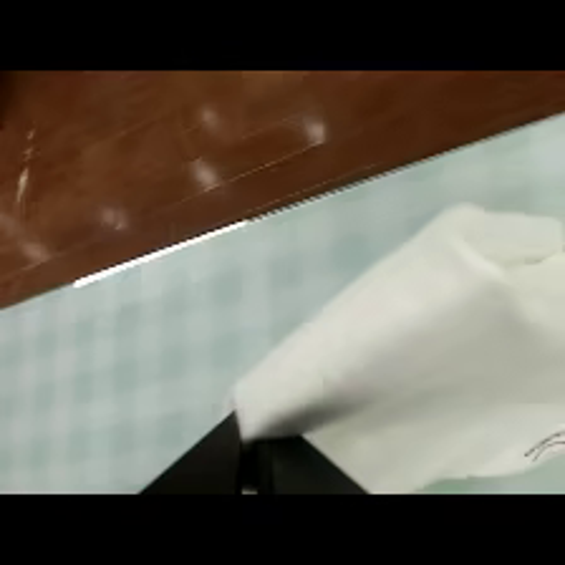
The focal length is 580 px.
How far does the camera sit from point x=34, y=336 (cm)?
86.5
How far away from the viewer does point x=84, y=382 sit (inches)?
30.8
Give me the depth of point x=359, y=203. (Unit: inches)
24.5
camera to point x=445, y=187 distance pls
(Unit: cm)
57.4
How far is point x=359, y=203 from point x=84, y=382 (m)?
0.432
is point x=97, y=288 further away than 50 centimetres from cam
Yes
